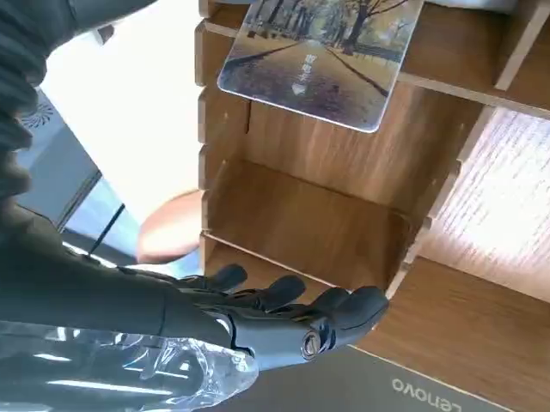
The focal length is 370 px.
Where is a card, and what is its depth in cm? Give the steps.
Position in the image: (317, 55)
Edge pixels: (244, 22), (399, 67)
Span in pixels = √((399 − 244)² + (67 − 22)²) = 161 px
Physical span ≈ 6.1 cm
Depth = focal length × physical span / span in pixels = 370 × 6.1 / 161 = 14.0 cm
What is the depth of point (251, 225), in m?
0.208
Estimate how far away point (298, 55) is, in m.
0.136
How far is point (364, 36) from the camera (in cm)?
13.3
